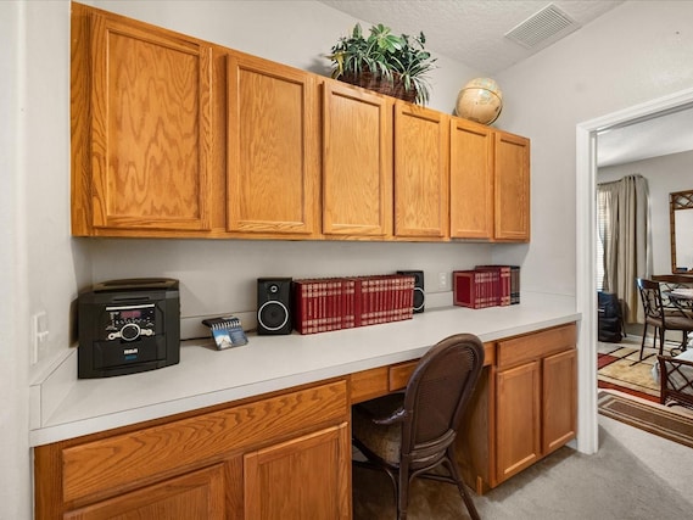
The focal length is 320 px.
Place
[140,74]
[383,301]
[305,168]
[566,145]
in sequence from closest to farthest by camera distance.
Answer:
1. [140,74]
2. [305,168]
3. [383,301]
4. [566,145]

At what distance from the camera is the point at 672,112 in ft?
6.25

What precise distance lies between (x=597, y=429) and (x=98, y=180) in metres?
3.12

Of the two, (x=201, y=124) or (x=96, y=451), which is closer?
(x=96, y=451)

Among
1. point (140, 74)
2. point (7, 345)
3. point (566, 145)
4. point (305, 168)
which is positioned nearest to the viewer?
point (7, 345)

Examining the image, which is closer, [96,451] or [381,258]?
[96,451]

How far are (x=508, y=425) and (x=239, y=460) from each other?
146 cm

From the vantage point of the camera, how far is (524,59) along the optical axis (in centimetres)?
252

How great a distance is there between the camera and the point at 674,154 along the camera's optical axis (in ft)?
15.6

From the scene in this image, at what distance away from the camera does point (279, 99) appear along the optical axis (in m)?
1.47

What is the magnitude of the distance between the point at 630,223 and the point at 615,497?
4641 millimetres

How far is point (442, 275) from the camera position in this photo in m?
2.47

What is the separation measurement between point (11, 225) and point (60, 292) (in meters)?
0.37

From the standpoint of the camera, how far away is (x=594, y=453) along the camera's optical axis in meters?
2.15

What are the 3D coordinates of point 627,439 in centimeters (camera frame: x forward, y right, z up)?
(231, 198, -126)

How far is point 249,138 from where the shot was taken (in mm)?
1398

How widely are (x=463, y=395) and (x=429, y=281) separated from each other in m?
1.08

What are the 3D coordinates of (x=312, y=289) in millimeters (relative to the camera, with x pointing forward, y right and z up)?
(1653, -176, -150)

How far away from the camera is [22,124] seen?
2.52 ft

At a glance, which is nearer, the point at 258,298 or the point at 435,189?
the point at 258,298

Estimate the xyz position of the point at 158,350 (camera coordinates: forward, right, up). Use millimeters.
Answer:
(1172, -687, -330)

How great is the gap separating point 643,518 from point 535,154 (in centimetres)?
224

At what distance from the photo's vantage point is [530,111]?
8.20 ft
